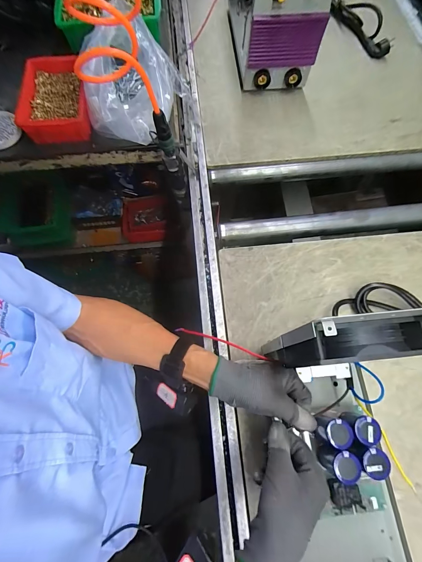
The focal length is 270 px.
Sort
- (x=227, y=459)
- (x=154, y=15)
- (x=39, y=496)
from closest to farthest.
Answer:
(x=39, y=496)
(x=227, y=459)
(x=154, y=15)

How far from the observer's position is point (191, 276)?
122.2 centimetres

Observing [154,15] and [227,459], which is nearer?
[227,459]

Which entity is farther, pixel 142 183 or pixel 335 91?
pixel 142 183

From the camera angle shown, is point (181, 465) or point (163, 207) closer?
point (181, 465)

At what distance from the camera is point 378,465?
337 millimetres

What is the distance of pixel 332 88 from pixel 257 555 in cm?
88.1

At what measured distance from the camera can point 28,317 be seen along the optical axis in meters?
0.303

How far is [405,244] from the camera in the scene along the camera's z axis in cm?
53.7

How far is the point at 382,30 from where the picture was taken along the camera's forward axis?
0.696 meters

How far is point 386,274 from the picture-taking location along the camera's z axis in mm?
516

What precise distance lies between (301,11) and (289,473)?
76.5 centimetres

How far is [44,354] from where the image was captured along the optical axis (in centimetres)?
29.5

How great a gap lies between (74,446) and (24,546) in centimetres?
8.7

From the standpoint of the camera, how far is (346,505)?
1.175ft

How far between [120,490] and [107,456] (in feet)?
0.204

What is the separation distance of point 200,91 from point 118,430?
0.766 m

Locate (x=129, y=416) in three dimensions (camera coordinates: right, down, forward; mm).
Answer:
(-148, 245, 495)

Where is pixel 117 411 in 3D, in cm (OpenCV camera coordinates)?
(-16.6, 23.3, 49.0)

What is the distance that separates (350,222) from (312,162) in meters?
0.165

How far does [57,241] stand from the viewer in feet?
2.902

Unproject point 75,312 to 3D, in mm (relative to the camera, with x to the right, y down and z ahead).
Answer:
(-190, 45, 384)

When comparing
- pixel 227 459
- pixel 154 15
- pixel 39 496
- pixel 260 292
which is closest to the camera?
pixel 39 496
